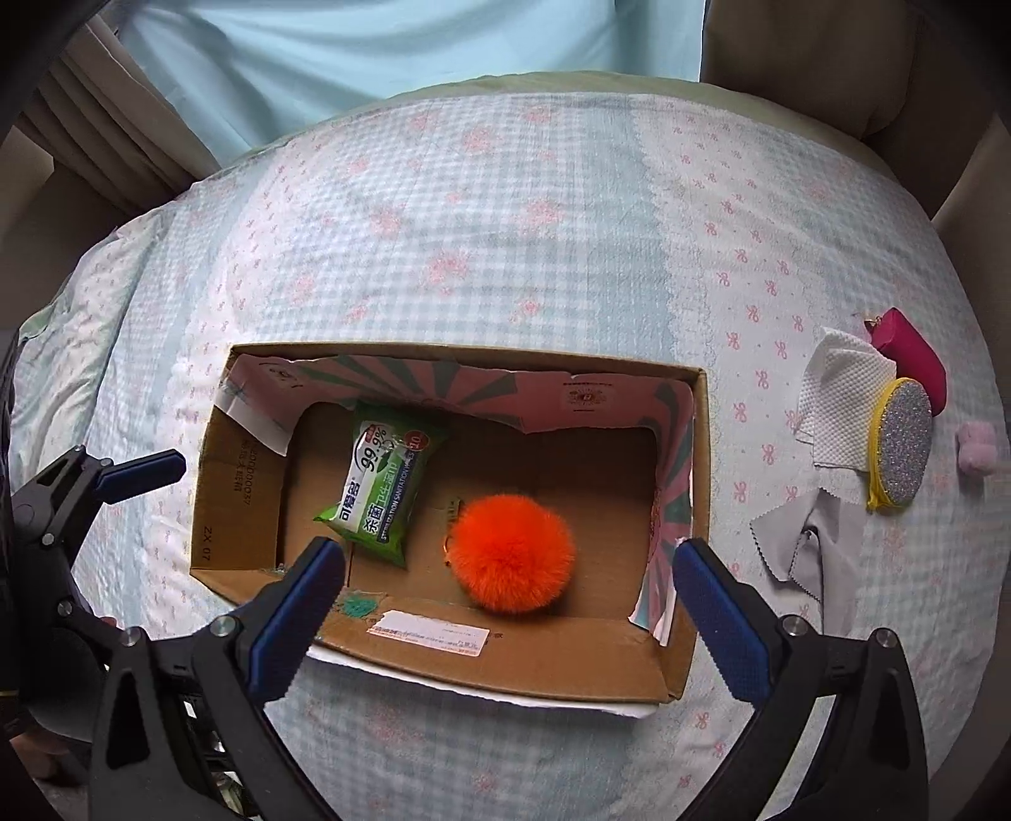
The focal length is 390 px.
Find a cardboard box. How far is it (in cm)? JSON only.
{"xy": [506, 664], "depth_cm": 17.4}
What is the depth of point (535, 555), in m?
0.208
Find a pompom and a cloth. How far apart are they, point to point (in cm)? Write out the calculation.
Pompom: at (512, 553), depth ≈ 20.8 cm
Cloth: at (816, 537), depth ≈ 21.9 cm
Difference in the image plane ≈ 23.4 cm
Depth difference = 21.9 - 20.8 = 1.1 cm
Total distance = √(difference in the image plane² + depth difference²) = √(23.4² + 1.1²) = 23.4 cm
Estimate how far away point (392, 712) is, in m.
0.245
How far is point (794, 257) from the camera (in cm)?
27.5
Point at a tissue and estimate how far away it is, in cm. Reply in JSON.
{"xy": [835, 398], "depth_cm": 22.9}
